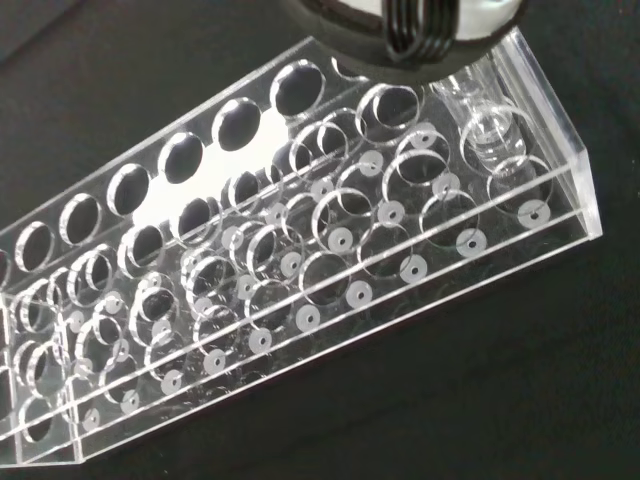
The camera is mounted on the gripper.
> The point at 88,41 farther than the point at 570,424 by? [cm] Reply in plain English.
Along the viewing axis, the point at 88,41 lies beyond the point at 570,424 by 16.6 centimetres.
> Report the depth value at the point at 78,262. [cm] Reply in plain English.
The point at 78,262 is at a depth of 31.7 centimetres.
> Tell me the distance from the viewpoint to the point at 180,67. [cm] Reply in plain English.
In camera coordinates, the point at 180,67 has a depth of 32.6 centimetres.
> I want the one farther from the camera, the point at 407,275 or the point at 227,197. Reply in plain English.
Of the point at 407,275 and the point at 227,197, the more remote from the camera is the point at 227,197.
